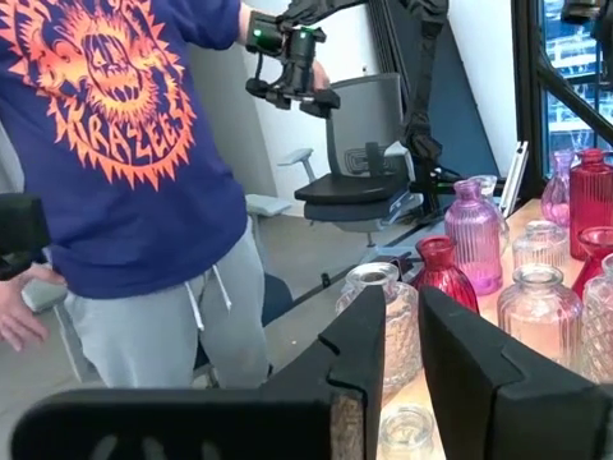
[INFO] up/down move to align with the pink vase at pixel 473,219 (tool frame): down 9.4 cm
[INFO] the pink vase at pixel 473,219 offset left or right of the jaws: right 10.8 cm
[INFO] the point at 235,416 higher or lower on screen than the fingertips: lower
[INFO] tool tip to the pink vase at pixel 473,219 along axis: 34.1 cm
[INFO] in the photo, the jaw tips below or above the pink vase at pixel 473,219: below
